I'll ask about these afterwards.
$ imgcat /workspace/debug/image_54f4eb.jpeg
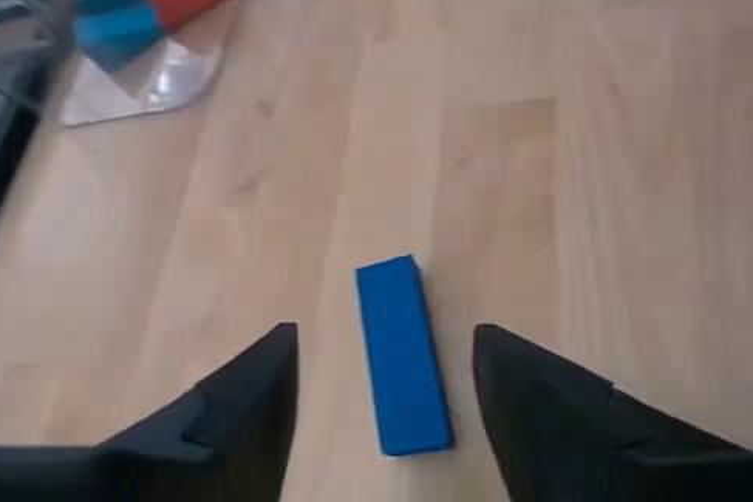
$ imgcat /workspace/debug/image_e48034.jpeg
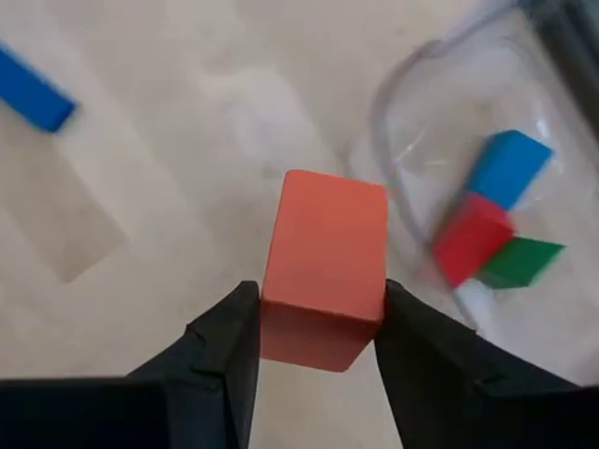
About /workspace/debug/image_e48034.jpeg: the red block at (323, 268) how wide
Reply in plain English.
About 2.8 cm across.
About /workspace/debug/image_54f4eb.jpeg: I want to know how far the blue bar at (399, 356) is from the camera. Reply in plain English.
18.1 cm, roughly.
